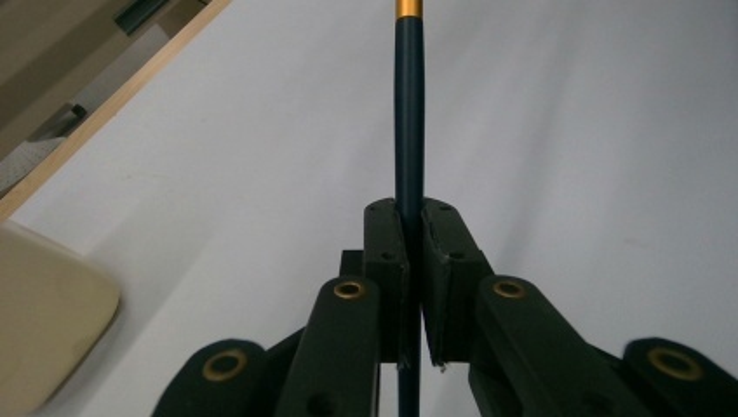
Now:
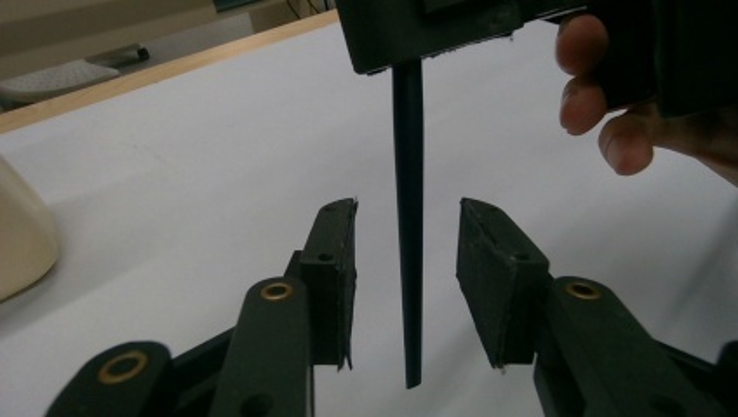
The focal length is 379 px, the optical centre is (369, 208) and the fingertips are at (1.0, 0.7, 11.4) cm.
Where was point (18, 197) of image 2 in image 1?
[63, 249]
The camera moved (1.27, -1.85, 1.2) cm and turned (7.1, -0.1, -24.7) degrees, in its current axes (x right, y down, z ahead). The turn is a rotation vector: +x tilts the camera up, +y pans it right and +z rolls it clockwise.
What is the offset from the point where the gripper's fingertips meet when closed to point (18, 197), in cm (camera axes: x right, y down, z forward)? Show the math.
Same point in image 1: (63, 249)
Lens distortion: small
Corrected for the turn = (63, 249) rotated by (-7.1, 0.1, 24.7) degrees = (65, 163)
Disparity in x = 65 - 18 = 47 px
Pixels from centre = 65 - 369 = -304 px
Depth = (focal length * move right - pixels from centre * move ahead) / disparity = (379 * 1.27 - (-304) * 1.2) / 47 = (481.33 - (-364.8)) / 47 = 846.13 / 47 = 18.0 cm
Right of the camera: about -16.9 cm
Down from the camera: about -0.5 cm
From the fingertips = (right, down, depth) - fingertips = (-16.9, -0.5, 18.0) - (1.0, 0.7, 11.4) = (-17.9, -1.2, 6.6) cm
Between the fingers? no
